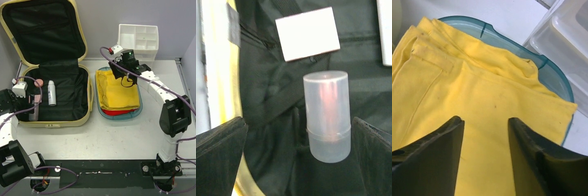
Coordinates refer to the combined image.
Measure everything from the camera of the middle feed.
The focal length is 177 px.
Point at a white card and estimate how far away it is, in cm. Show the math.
Location: (307, 33)
Edge pixels: (280, 40), (336, 27)
Apparent span = √((336 - 280)² + (40 - 27)²) = 57 px
Real span ≈ 7.4 cm
Depth = focal length × real span / apparent span = 177 × 7.4 / 57 = 23.0 cm
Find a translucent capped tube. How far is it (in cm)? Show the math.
Location: (327, 116)
Edge pixels: (306, 118), (350, 115)
Apparent span = √((350 - 306)² + (118 - 115)²) = 44 px
Real span ≈ 4.9 cm
Depth = focal length × real span / apparent span = 177 × 4.9 / 44 = 19.7 cm
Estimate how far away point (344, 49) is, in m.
0.236
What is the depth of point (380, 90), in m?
0.220
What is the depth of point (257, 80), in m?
0.199
